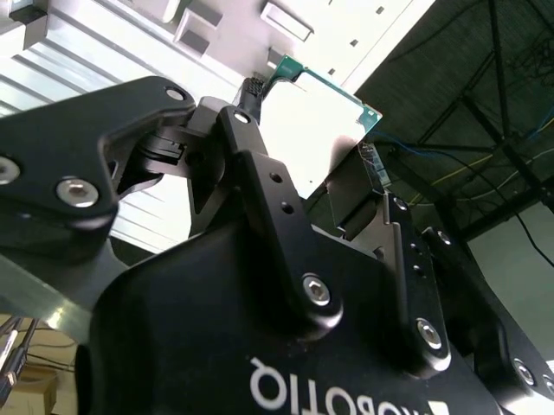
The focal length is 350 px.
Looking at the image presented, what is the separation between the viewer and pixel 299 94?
14.6 centimetres

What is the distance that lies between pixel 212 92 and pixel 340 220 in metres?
0.324

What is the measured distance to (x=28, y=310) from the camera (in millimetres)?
64

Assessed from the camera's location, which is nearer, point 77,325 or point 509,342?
point 77,325

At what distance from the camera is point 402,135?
1.383 meters

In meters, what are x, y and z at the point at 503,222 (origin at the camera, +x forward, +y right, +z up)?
(1.279, 0.859, -0.061)

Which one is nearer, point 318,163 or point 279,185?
point 279,185

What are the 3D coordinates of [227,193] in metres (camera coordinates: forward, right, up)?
(0.101, -0.014, 0.004)

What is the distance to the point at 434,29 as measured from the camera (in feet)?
3.629

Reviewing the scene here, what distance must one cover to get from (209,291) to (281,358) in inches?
0.73

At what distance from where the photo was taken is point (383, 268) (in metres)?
0.100

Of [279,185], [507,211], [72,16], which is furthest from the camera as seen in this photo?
[507,211]

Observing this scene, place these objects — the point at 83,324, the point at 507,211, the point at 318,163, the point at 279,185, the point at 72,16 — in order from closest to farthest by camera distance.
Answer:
1. the point at 83,324
2. the point at 279,185
3. the point at 318,163
4. the point at 72,16
5. the point at 507,211

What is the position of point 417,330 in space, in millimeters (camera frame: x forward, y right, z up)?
(77, 32, -28)

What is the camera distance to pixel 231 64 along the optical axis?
398 mm

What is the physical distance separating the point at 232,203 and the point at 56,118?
0.154 feet

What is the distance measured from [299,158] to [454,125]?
4.614 feet

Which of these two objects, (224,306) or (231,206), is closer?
(224,306)

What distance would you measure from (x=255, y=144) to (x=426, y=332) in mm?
69

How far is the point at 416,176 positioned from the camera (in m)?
1.503

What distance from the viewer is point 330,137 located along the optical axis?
0.160 meters

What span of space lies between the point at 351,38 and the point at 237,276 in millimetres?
385

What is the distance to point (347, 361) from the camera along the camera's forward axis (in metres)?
0.071
